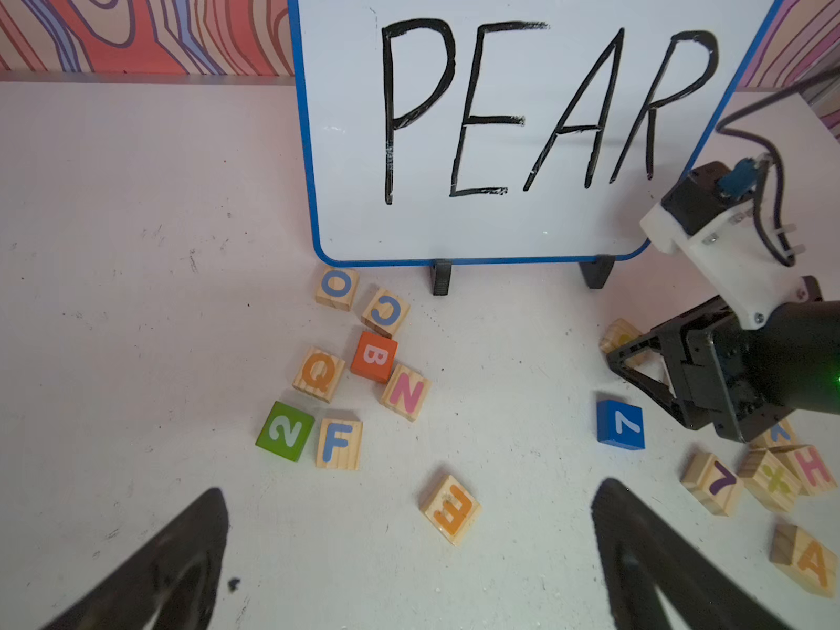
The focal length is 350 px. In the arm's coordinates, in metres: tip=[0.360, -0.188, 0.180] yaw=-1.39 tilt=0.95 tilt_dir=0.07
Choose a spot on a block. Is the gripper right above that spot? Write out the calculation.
Block: at (807, 558)
Spot straight below the gripper: (360, 503)
Gap right in the picture ≈ 0.318 m
Gap up in the picture ≈ -0.035 m
Picture right, in the arm's axes = (cos(yaw), sin(yaw)) = (cos(-1.39), sin(-1.39)) = (0.180, -0.984)
Picture up, in the arm's axes = (-sin(yaw), cos(yaw)) = (0.984, 0.180)
Move = gap right · picture right + gap up · picture up = 0.318 · (0.180, -0.984) + (-0.035) · (0.984, 0.180) = (0.023, -0.319) m
New position = tip + move = (0.360, -0.188) + (0.023, -0.319) = (0.383, -0.507) m
Distance to move = √(0.023² + (-0.319)²) = 0.320 m
Lined up (within 0.02 m)? 0.320 ≥ 0.02, so no
